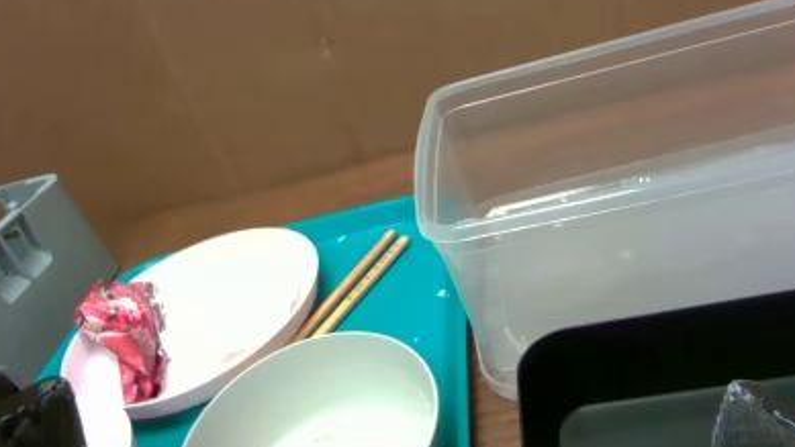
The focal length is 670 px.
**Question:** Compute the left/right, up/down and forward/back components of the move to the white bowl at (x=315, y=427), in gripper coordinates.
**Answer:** 4.2 cm to the left, 18.9 cm down and 18.2 cm forward

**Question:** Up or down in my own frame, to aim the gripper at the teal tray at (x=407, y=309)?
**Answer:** down

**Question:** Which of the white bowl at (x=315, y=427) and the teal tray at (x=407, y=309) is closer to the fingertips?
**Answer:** white bowl

